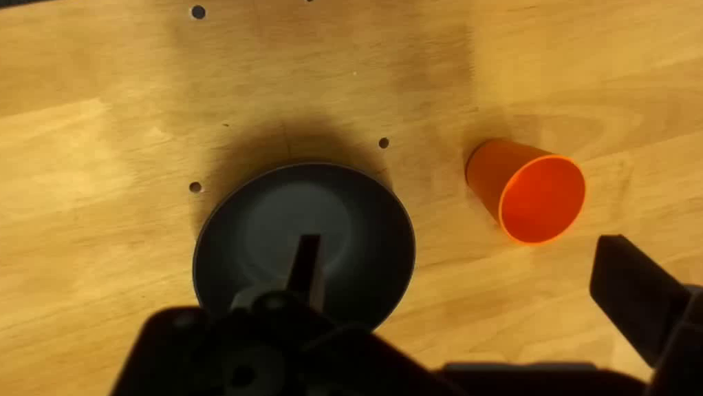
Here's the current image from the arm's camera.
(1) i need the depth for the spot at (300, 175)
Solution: 41.2 centimetres
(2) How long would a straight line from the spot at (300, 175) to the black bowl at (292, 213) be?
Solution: 4.2 centimetres
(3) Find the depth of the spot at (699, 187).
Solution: 52.8 centimetres
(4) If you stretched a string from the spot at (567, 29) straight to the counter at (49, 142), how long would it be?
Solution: 42.4 centimetres
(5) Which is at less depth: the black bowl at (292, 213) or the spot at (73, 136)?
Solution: The spot at (73, 136)
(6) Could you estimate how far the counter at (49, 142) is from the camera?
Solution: 37.6 centimetres
